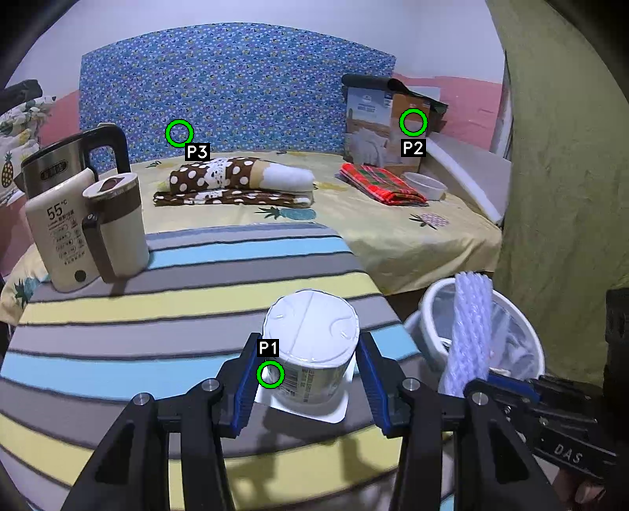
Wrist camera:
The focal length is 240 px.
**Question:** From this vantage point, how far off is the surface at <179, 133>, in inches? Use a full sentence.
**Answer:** The depth of the surface at <179, 133> is 39.6 in.

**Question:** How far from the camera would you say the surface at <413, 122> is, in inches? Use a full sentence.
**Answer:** From where the picture was taken, the surface at <413, 122> is about 39.7 in away.

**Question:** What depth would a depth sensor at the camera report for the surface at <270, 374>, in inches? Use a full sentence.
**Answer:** The camera is separated from the surface at <270, 374> by 4.7 in.

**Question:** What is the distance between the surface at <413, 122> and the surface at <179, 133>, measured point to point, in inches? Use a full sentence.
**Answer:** The vector from the surface at <413, 122> to the surface at <179, 133> has a length of 49.7 in.

